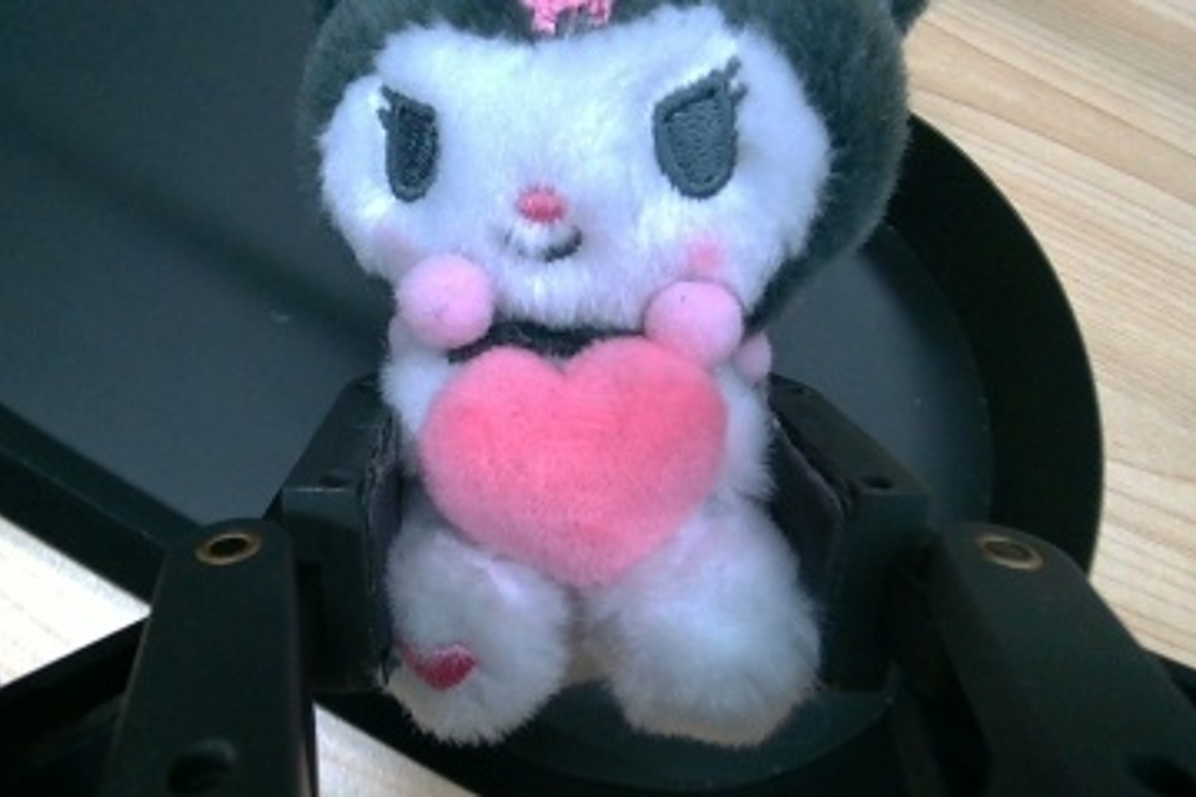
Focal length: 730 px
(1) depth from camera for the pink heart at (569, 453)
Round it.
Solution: 0.06 m
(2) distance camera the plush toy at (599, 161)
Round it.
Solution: 0.07 m
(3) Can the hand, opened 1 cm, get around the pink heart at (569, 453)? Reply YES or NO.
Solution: NO
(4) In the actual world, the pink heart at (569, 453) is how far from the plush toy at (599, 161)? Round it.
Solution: 0.03 m
